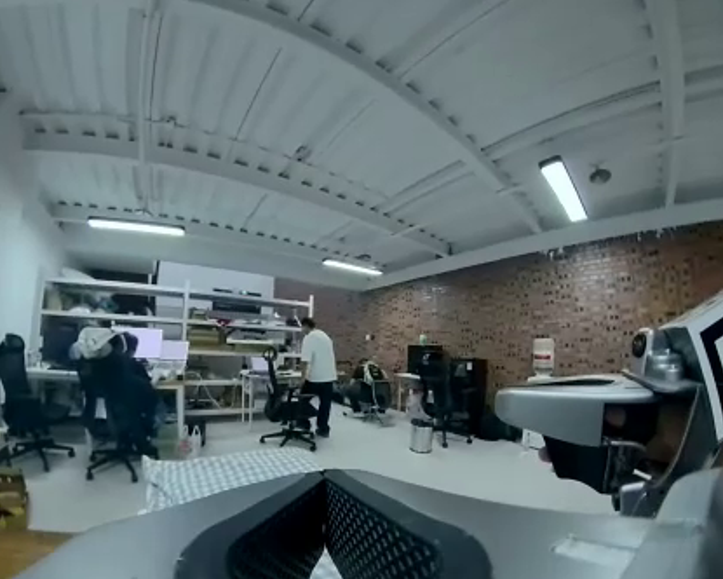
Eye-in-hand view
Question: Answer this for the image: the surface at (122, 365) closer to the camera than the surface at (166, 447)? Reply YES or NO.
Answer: YES

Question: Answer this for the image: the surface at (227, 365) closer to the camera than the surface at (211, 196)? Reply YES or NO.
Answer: NO

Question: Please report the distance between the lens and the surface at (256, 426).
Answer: 2.94 m

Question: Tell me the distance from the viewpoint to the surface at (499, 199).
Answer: 3.00 m

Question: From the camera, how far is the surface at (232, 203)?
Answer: 2.97 m

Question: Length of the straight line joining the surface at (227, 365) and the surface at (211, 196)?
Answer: 2.34 m

